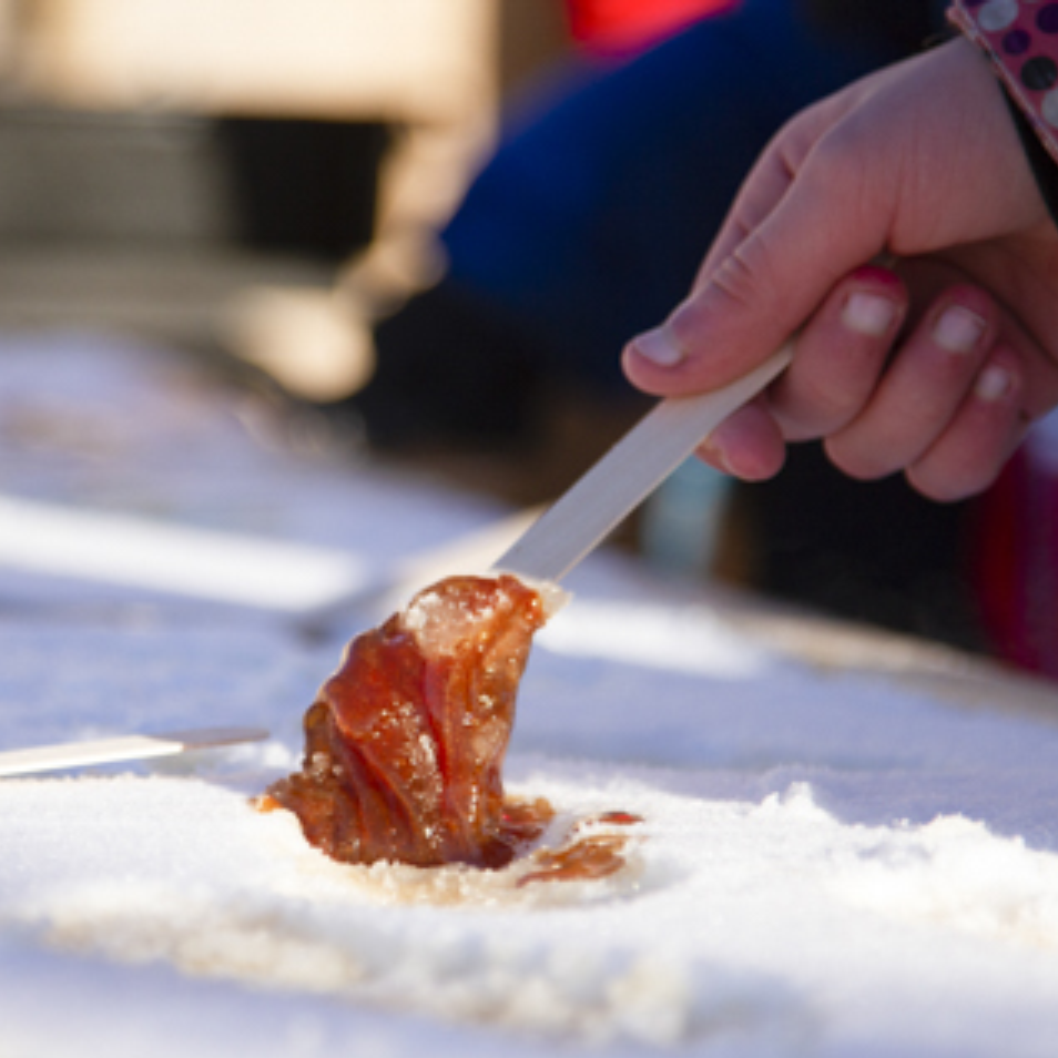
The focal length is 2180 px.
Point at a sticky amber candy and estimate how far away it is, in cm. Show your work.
Pixel: (424, 733)
Edge pixels: (360, 863), (497, 577)
Size in pixels = sqrt((497 - 360)^2 + (863 - 577)^2) = 317 px
Real size ≈ 4.7 cm
Distance from the camera = focal length * real size / size in pixels = 2180 * 4.7 / 317 = 32.3 cm
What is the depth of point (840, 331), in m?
0.367
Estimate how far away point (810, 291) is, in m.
0.363
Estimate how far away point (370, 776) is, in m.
0.320
